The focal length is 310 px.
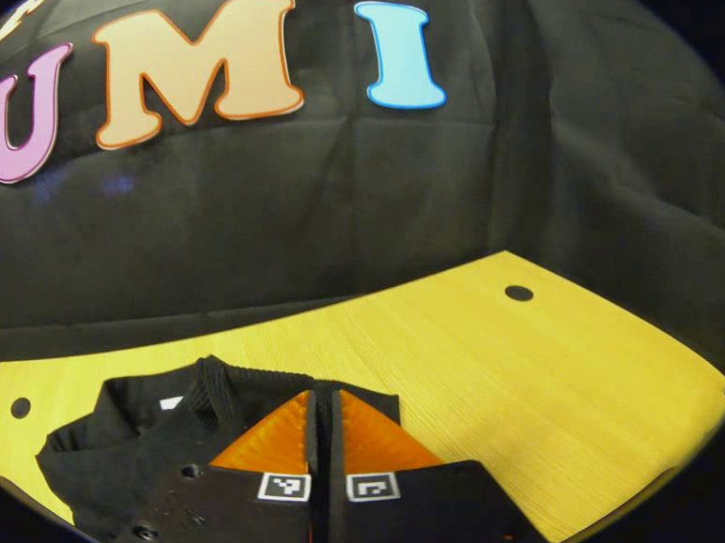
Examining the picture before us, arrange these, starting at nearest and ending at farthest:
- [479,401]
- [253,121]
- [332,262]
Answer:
1. [479,401]
2. [253,121]
3. [332,262]

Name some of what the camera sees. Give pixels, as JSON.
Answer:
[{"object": "ribbed cuff", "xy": [217, 384]}]

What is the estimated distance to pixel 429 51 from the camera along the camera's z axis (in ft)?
1.34

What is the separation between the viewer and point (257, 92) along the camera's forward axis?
0.37 m

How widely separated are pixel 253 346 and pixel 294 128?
382mm

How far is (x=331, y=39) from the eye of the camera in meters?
0.36

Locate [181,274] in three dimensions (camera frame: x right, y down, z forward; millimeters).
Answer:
(-302, 9, 433)

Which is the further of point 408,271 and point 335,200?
point 408,271

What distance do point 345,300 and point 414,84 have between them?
47.5 centimetres

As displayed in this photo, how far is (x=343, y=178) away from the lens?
0.47 metres

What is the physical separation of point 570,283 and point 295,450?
0.58 metres

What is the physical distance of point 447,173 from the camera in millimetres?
543

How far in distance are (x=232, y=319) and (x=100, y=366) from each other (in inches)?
10.66

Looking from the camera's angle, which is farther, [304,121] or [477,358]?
[304,121]

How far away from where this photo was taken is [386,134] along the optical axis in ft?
1.51

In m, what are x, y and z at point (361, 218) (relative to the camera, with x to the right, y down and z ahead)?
(-0.001, -0.103, 0.509)

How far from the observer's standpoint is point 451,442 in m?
0.23

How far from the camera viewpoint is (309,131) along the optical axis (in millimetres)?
427
